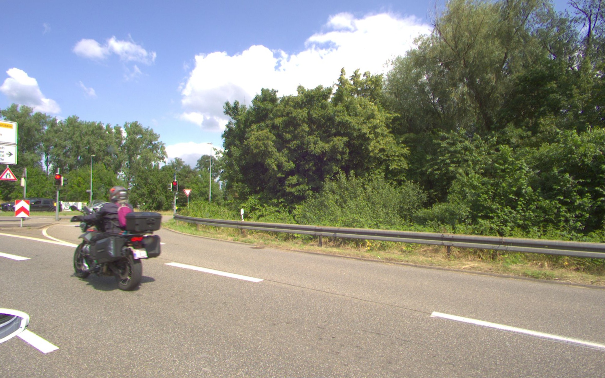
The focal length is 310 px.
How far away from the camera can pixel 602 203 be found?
9106 mm

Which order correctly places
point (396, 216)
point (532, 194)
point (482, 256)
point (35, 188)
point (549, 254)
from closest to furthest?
point (549, 254)
point (482, 256)
point (532, 194)
point (396, 216)
point (35, 188)

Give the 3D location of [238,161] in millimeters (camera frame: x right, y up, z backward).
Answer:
(-5728, 2900, -27623)

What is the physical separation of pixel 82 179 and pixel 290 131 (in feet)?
237

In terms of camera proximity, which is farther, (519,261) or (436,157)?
(436,157)

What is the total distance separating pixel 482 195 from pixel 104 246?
11.2 metres

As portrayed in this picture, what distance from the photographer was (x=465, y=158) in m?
18.0

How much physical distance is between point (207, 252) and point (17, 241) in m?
6.85

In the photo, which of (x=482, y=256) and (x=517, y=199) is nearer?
(x=482, y=256)

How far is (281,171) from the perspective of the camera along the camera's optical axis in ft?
71.1

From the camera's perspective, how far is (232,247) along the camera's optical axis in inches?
423

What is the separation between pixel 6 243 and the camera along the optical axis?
32.2ft

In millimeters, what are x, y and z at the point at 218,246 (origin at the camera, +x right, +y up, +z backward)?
(-2906, -1723, -10643)

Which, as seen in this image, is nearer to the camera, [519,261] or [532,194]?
[519,261]

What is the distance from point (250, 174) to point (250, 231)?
1327 centimetres

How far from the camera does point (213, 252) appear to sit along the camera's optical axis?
9467 millimetres

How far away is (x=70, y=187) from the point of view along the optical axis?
74354 millimetres

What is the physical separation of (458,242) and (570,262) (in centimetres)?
254

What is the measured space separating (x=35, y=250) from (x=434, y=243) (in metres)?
11.1

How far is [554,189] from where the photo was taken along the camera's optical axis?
10212 mm

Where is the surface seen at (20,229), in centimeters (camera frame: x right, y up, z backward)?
(-1247, -149, -1364)

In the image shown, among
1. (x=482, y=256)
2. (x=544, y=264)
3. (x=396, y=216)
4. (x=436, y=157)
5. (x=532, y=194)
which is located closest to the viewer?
(x=544, y=264)

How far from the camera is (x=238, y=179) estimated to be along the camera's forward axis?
91.4 ft
